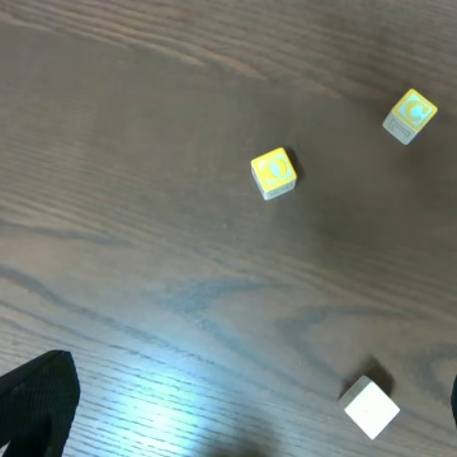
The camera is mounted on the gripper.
Before grasping the block seen at 413,112, should you move the gripper right? Answer yes or no. Answer: yes
Forward gap along the approach axis between gripper tips and the block seen at 413,112? Answer: 0.287 m
Up-down offset from the TCP line to the block seen at 413,112, per the wrist camera? Answer: 0.007 m up
